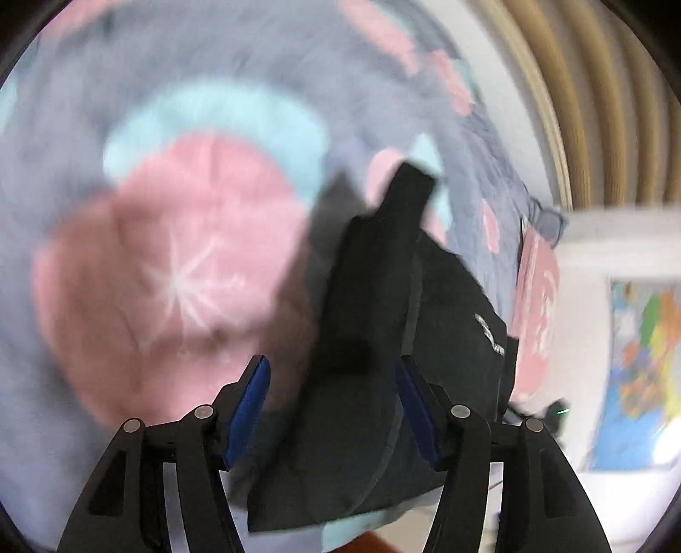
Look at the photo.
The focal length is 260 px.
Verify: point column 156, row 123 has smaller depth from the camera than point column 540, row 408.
yes
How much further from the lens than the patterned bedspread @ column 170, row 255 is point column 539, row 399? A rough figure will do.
51 centimetres
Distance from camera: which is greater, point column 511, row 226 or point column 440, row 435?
point column 511, row 226
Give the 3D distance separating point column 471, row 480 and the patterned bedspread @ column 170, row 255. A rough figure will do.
17 centimetres
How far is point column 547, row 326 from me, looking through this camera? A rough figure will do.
69 centimetres
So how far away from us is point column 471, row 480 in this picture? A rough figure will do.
4 centimetres
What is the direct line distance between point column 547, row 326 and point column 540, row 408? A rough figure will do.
30 centimetres
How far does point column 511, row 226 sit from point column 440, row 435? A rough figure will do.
74 centimetres
